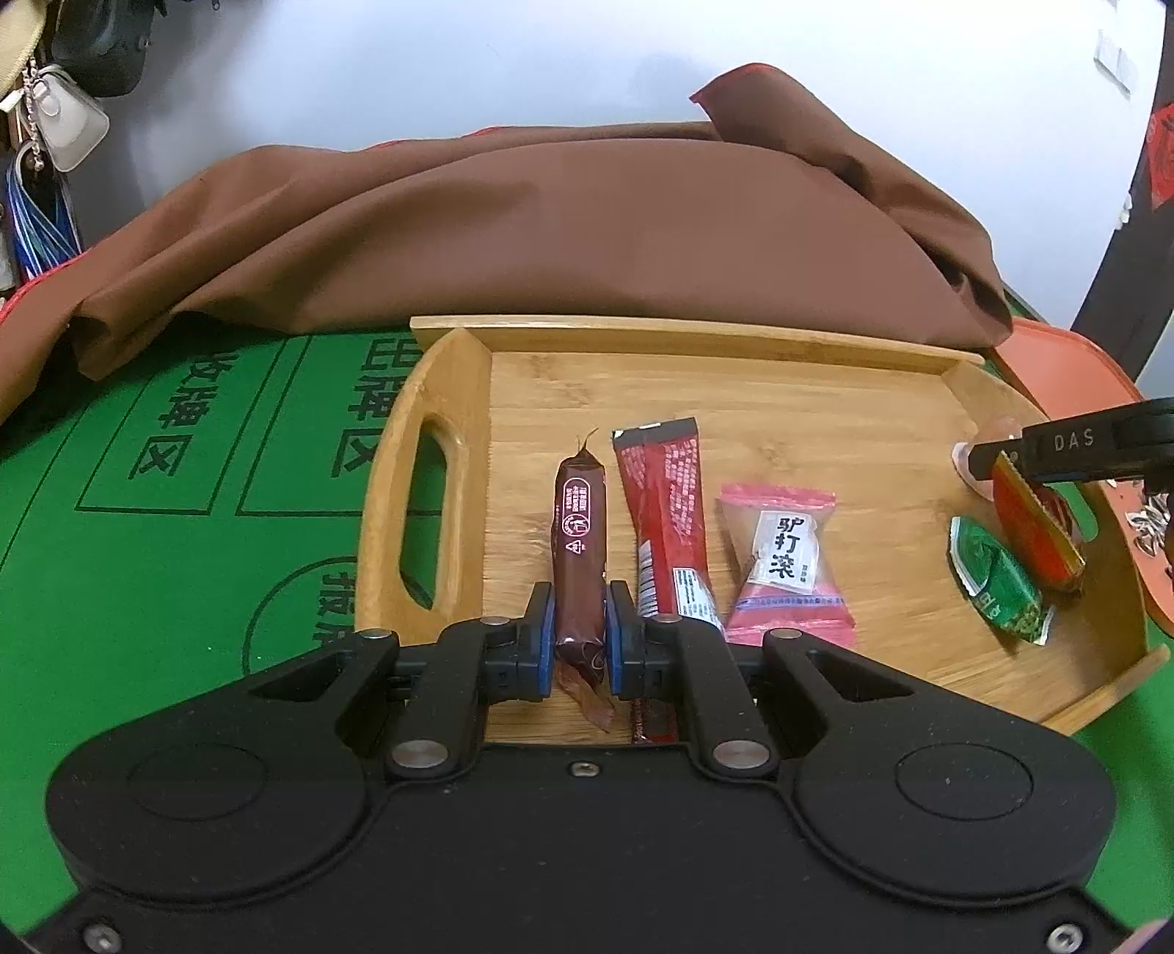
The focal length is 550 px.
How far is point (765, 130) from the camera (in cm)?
47.8
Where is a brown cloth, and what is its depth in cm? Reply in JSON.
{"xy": [764, 213], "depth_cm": 35.3}
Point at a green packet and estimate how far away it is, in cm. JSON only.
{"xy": [992, 577], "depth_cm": 17.9}
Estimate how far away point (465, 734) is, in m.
0.065
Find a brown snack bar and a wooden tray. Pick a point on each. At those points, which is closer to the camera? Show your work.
Brown snack bar: pixel (580, 488), depth ≈ 16.4 cm
Wooden tray: pixel (862, 419), depth ≈ 27.0 cm
Comparison: 16.4 < 27.0
Closer: brown snack bar
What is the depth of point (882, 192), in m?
0.431
